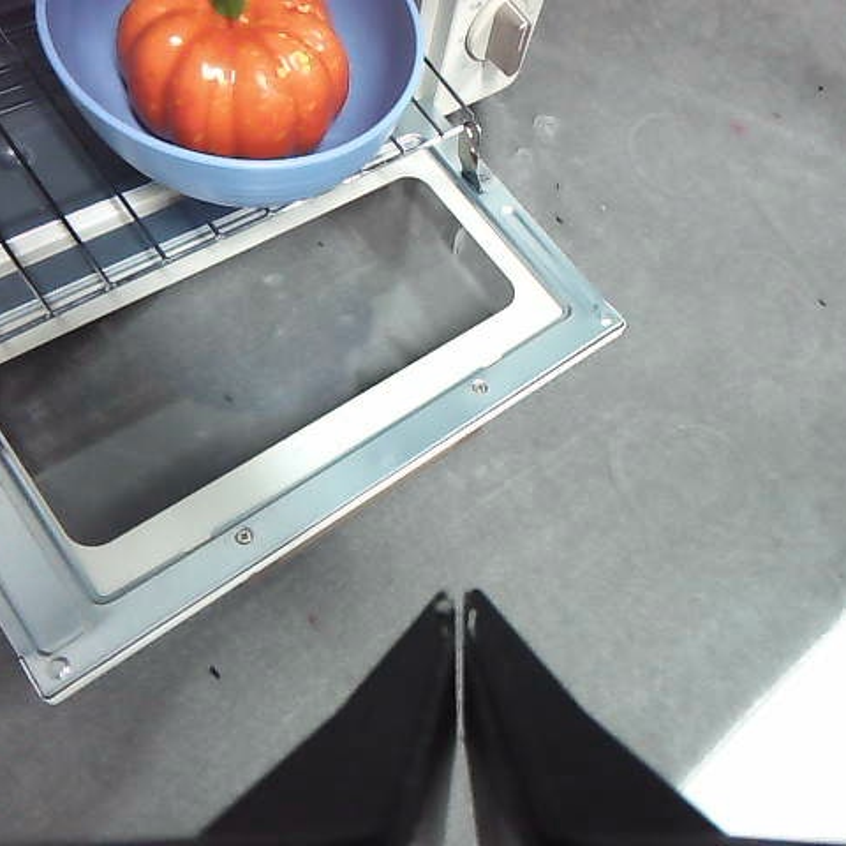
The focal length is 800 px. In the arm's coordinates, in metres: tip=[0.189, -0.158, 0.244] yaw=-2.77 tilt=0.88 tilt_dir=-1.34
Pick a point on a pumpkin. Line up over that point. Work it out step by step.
Pumpkin: pixel (233, 71)
Spot straight below the gripper: (370, 757)
Gap right in the image ≈ -0.071 m
Gap up in the image ≈ 0.210 m
Image right, in the arm's axes = (cos(yaw), sin(yaw)) = (cos(-2.77), sin(-2.77)) = (-0.932, -0.363)
Image up, in the arm's axes = (-sin(yaw), cos(yaw)) = (0.363, -0.932)
Move = gap right × image right + gap up × image up = -0.071 × (-0.932, -0.363) + 0.210 × (0.363, -0.932) = (0.142, -0.170) m
Target = tip + move = (0.189, -0.158) + (0.142, -0.170) = (0.331, -0.328) m
Distance to move = √(0.142² + (-0.170)²) = 0.222 m
Lined up already (within 0.02 m)? 0.222 ≥ 0.02, so no
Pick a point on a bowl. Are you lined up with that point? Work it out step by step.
Bowl: pixel (379, 71)
Spot straight below the gripper: (370, 757)
Gap right in the image ≈ -0.018 m
Gap up in the image ≈ 0.251 m
Image right, in the arm's axes = (cos(yaw), sin(yaw)) = (cos(-2.77), sin(-2.77)) = (-0.932, -0.363)
Image up, in the arm's axes = (-sin(yaw), cos(yaw)) = (0.363, -0.932)
Move = gap right × image right + gap up × image up = -0.018 × (-0.932, -0.363) + 0.251 × (0.363, -0.932) = (0.108, -0.227) m
Target = tip + move = (0.189, -0.158) + (0.108, -0.227) = (0.297, -0.385) m
Distance to move = √(0.108² + (-0.227)²) = 0.251 m
Lined up (within 0.02 m)? 0.251 ≥ 0.02, so no
